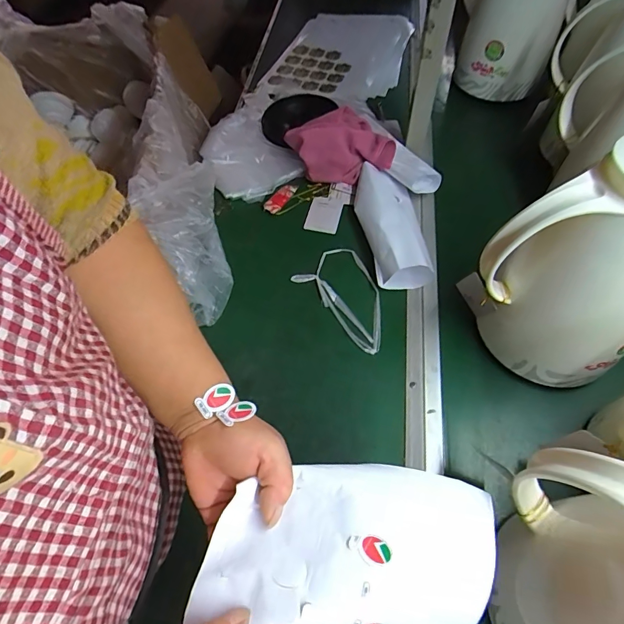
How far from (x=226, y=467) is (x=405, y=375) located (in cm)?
26.2

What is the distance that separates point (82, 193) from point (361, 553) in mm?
318

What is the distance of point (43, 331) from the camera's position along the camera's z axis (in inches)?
8.38

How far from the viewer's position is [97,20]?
84.5 cm

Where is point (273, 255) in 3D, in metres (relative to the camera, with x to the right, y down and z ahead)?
(-0.056, -0.084, 0.606)

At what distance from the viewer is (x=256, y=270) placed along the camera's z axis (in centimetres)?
59.4

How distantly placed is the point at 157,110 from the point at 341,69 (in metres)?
0.41

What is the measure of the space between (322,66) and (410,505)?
884 millimetres

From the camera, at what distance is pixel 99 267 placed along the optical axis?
309 mm

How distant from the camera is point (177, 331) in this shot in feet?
1.08

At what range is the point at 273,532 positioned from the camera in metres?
0.29

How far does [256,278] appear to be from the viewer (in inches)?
23.39

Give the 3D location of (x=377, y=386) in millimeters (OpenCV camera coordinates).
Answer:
(79, 90, 498)

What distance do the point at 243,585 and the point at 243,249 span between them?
0.43 metres

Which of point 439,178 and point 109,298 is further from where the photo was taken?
point 439,178

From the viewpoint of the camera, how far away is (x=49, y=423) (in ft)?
0.59

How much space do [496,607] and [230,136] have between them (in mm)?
741

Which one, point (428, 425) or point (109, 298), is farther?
point (428, 425)

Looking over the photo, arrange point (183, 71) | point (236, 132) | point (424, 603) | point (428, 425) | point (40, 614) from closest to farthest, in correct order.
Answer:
point (40, 614)
point (424, 603)
point (428, 425)
point (236, 132)
point (183, 71)

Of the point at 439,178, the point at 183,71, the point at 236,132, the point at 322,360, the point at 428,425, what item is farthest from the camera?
the point at 183,71

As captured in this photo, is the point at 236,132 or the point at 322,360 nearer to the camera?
the point at 322,360

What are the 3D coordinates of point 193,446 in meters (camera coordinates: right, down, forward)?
(-0.089, 0.101, 0.310)

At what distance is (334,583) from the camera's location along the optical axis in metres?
0.27
